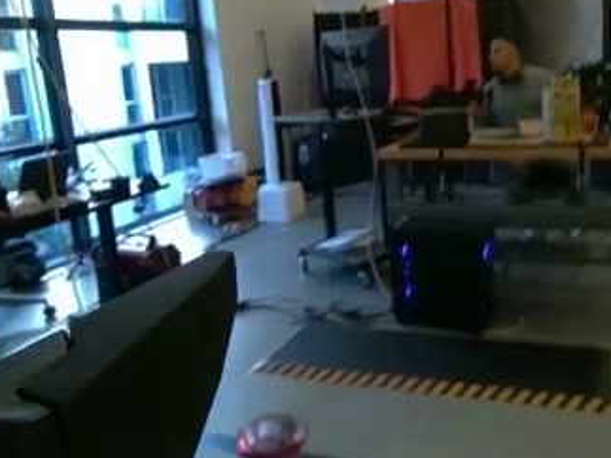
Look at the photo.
Prompt: how far forward along the tool axis is the ribbed pink vase relative to the finger tips
[centimetres] Digits only.
Response: 13.0

Prompt: What left/right and up/down correction puts the ribbed pink vase dead ahead of the jaws? [centimetres]
Response: 6.4 left, then 16.5 down

